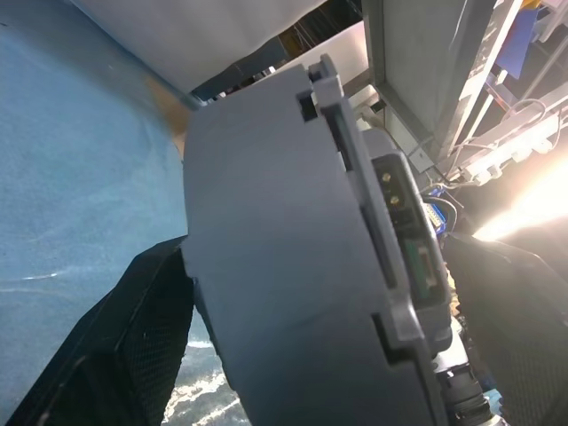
Prompt: Say the depth of the surface at <3, 240>.
1) 188 mm
2) 123 mm
Response: 1

Prompt: From the camera's point of view, is the surface at <506, 251> or the surface at <29, 145> farther away?
1) the surface at <506, 251>
2) the surface at <29, 145>
Response: 2

Prompt: Estimate depth: the surface at <107, 90>.
1) 439 mm
2) 659 mm
Response: 1

Prompt: the surface at <449, 173> vs the surface at <337, 107>, which is further away
1) the surface at <337, 107>
2) the surface at <449, 173>
Response: 2

Prompt: distance from camera to the surface at <493, 20>?
1) 393 mm
2) 275 mm
3) 193 mm
Response: 1

